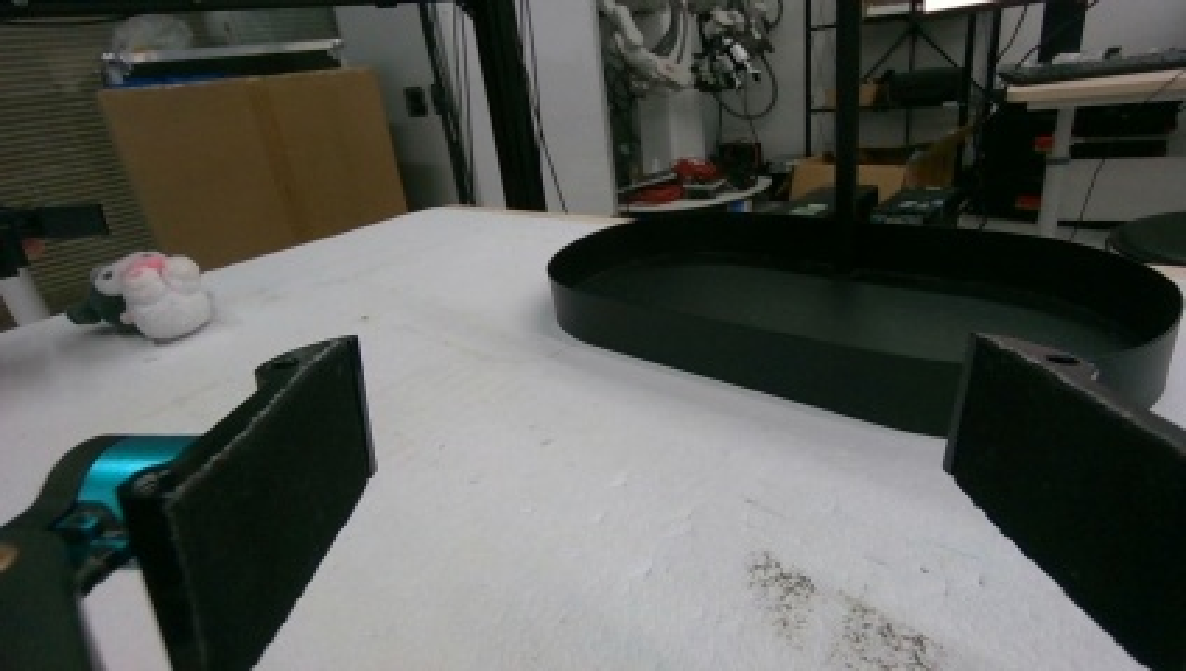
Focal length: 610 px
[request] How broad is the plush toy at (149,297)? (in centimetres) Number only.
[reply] 5
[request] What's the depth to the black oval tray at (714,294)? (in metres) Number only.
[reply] 0.37
